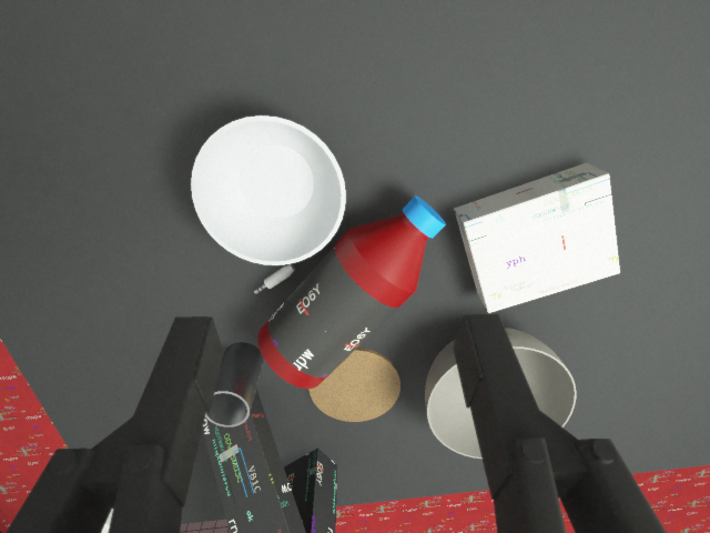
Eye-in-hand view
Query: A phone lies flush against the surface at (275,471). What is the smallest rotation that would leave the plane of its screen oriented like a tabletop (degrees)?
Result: 88
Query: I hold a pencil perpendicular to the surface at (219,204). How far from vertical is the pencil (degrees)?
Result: 58
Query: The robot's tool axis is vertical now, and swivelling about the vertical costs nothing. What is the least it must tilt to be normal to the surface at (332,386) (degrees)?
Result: 0
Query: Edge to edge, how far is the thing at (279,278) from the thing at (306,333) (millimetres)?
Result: 14
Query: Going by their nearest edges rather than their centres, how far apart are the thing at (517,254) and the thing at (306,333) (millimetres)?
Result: 13
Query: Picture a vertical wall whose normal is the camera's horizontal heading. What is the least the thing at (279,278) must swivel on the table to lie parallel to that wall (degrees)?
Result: 35
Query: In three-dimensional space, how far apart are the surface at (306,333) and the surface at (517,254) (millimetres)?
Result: 167
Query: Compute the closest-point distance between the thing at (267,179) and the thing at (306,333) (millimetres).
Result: 8
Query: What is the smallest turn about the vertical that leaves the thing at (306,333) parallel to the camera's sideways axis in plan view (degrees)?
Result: 50
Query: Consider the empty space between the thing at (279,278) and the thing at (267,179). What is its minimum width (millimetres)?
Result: 27
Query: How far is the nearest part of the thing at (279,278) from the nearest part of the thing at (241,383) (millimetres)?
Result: 56
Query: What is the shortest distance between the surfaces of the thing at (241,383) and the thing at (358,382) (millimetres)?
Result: 46
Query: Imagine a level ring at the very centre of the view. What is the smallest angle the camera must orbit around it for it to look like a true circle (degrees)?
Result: 26
